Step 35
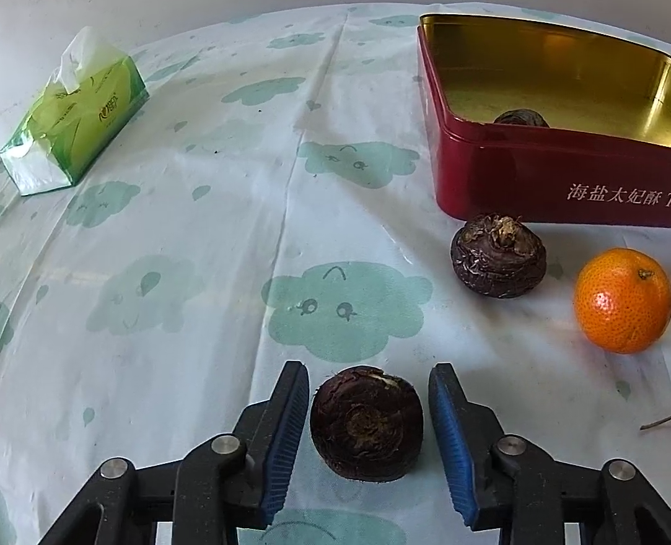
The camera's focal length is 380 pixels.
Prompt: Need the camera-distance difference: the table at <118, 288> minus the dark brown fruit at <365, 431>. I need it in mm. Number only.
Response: 76

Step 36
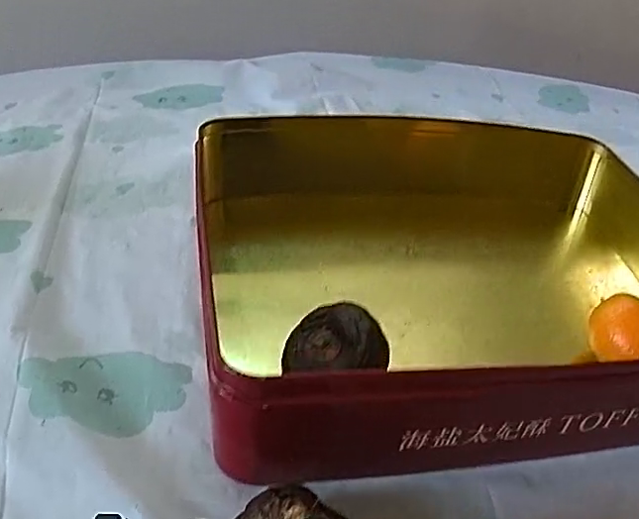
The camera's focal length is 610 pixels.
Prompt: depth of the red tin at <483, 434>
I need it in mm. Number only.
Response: 195

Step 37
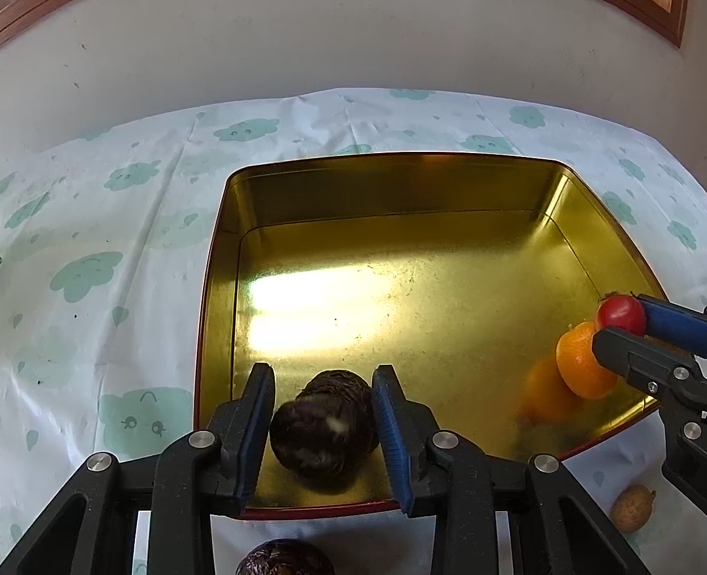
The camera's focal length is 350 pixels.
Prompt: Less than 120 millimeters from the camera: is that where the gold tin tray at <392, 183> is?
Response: No.

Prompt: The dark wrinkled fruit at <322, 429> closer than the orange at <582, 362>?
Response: Yes.

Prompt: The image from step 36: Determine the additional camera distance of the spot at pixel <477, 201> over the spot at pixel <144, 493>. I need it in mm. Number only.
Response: 173

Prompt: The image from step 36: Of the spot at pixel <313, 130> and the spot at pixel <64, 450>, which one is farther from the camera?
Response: spot at pixel <313, 130>

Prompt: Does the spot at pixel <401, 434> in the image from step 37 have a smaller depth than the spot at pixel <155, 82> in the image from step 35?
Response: Yes.

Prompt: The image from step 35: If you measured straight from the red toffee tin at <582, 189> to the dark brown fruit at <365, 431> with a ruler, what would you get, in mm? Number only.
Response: 139

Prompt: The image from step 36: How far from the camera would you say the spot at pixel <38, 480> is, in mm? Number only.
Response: 180

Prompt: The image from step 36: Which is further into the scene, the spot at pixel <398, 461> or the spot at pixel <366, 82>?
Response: spot at pixel <366, 82>

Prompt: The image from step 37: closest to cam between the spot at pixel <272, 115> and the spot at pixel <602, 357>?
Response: spot at pixel <602, 357>

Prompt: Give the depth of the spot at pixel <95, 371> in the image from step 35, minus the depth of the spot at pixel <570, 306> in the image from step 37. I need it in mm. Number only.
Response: -47

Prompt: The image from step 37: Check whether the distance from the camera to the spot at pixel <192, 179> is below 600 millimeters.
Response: Yes.

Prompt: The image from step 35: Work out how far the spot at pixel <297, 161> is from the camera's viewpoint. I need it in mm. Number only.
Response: 208

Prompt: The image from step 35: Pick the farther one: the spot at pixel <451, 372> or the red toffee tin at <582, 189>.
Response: red toffee tin at <582, 189>

